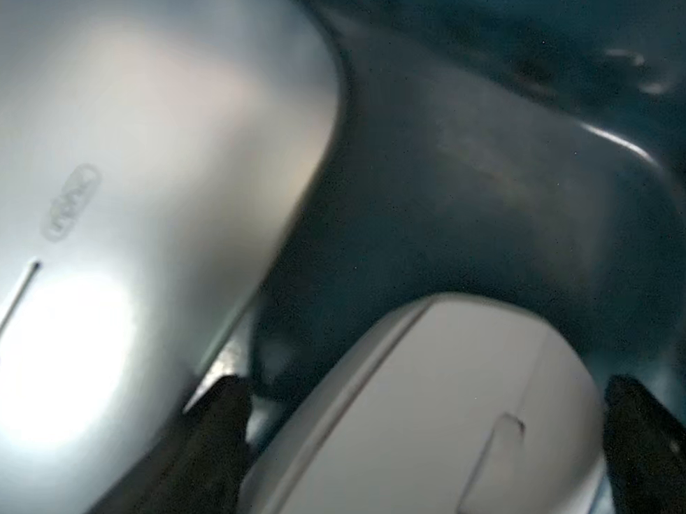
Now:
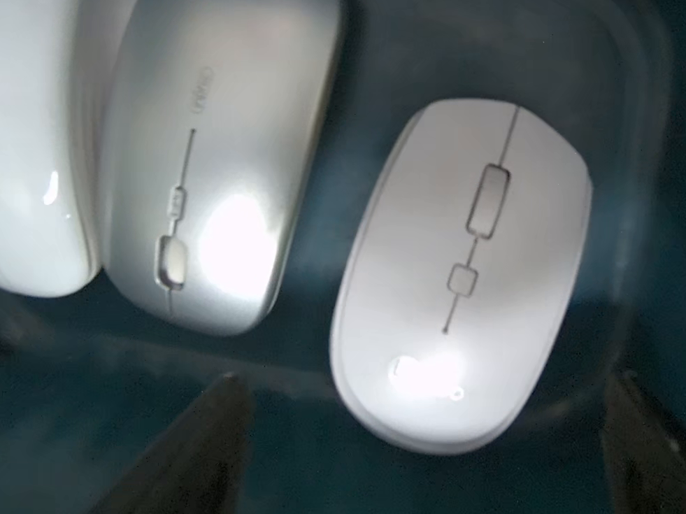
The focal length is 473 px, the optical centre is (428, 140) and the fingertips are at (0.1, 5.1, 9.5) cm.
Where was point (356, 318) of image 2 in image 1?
out of view
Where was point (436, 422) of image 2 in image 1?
out of view
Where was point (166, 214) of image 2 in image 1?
out of view
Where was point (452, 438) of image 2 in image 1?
out of view
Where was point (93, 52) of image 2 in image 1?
out of view
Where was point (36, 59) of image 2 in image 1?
out of view
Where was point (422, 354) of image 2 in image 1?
out of view
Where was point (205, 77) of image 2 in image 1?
[82, 181]
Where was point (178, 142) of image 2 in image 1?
[5, 277]
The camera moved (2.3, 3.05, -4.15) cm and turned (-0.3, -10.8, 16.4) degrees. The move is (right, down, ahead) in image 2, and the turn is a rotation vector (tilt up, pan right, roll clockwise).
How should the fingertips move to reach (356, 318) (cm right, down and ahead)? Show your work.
Same point in image 1: out of view, so can't triangulate
Depth ≈ 11.9 cm
Right of the camera ≈ -1.8 cm
Down from the camera ≈ 4.2 cm
Offset = (right, down, depth) − fingertips = (-1.8, 4.2, 11.9) − (0.1, 5.1, 9.5) = (-1.9, -0.9, 2.4) cm
Between the fingers? no
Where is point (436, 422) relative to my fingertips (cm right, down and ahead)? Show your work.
Same point in image 1: out of view, so can't triangulate
Depth ≈ 11.8 cm
Right of the camera ≈ 0.2 cm
Down from the camera ≈ 6.6 cm
Offset = (right, down, depth) − fingertips = (0.2, 6.6, 11.8) − (0.1, 5.1, 9.5) = (0.1, 1.5, 2.3) cm
Between the fingers? no
